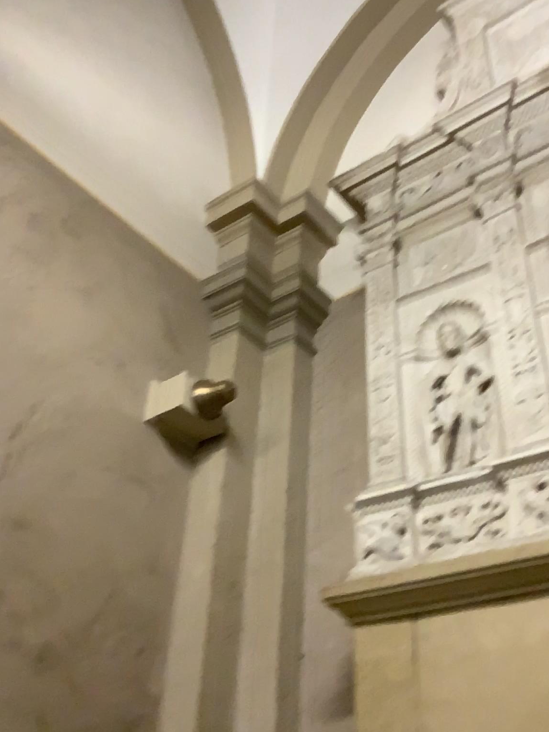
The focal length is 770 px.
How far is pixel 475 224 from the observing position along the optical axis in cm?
321

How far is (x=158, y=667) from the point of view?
2778mm

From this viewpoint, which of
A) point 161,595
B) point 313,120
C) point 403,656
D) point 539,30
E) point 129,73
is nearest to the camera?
point 403,656

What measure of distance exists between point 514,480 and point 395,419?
59 cm

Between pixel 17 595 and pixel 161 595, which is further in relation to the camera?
pixel 161 595

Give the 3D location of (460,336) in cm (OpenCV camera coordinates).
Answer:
(72, -11, 296)

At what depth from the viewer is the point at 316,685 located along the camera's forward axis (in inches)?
110

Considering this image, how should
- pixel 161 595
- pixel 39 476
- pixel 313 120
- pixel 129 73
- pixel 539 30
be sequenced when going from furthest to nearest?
pixel 313 120 → pixel 129 73 → pixel 539 30 → pixel 161 595 → pixel 39 476

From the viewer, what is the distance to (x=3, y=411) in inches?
104

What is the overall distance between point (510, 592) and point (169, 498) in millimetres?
1435

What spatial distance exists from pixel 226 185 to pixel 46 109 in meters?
1.18

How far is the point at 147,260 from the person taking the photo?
3517mm

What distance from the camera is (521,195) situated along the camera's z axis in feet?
10.2

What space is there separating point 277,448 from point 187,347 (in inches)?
24.7

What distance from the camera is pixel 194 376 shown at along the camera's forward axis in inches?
135

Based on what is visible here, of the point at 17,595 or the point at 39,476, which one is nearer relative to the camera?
the point at 17,595

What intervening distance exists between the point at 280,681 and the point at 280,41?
11.1 feet

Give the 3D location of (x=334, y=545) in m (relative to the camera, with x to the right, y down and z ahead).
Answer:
(0.24, 0.71, 3.07)

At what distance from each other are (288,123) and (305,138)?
13 cm

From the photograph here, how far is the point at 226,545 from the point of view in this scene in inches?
119

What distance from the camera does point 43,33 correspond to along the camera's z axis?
345cm

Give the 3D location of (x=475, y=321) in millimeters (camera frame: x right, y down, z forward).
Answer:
(770, -169, 2946)
